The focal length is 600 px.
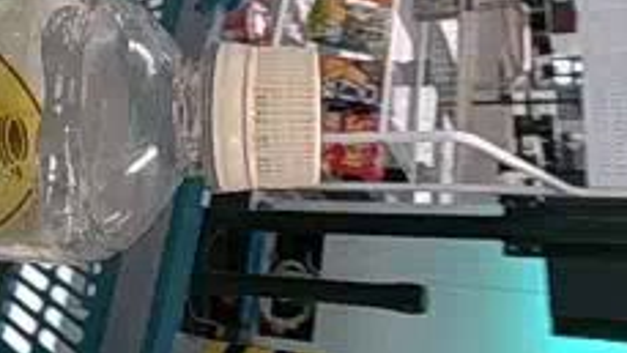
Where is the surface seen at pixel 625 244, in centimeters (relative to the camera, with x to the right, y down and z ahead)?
(55.6, 11.9, 116.6)

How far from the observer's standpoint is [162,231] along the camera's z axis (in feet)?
1.106

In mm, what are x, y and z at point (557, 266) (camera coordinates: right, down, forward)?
(463, 170, 1237)

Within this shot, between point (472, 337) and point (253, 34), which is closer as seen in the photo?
point (253, 34)

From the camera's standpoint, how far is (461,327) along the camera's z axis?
196.7cm

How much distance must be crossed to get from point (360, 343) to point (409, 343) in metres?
0.165

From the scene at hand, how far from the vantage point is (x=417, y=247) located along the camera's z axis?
6.898ft

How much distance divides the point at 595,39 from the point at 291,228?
2.589 feet

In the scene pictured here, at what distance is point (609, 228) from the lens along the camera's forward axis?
1.169m

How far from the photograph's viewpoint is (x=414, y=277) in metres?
2.074

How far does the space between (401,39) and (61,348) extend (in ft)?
3.786

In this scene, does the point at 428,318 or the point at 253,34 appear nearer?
the point at 253,34

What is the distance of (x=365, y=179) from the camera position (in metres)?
1.413

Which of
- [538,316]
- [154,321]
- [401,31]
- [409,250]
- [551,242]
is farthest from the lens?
[409,250]

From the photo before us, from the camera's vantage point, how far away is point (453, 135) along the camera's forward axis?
1.102 meters

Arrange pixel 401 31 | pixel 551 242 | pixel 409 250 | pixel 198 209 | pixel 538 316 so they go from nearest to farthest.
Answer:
pixel 198 209 → pixel 551 242 → pixel 401 31 → pixel 538 316 → pixel 409 250

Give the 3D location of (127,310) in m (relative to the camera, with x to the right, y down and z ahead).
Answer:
(-0.104, 0.074, 0.327)

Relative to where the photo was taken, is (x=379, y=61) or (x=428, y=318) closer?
(x=379, y=61)

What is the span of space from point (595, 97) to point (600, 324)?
17.84 inches

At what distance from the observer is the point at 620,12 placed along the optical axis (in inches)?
53.48

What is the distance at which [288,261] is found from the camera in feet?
7.453

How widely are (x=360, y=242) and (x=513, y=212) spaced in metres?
1.000

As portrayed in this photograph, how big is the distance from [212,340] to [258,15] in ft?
4.149
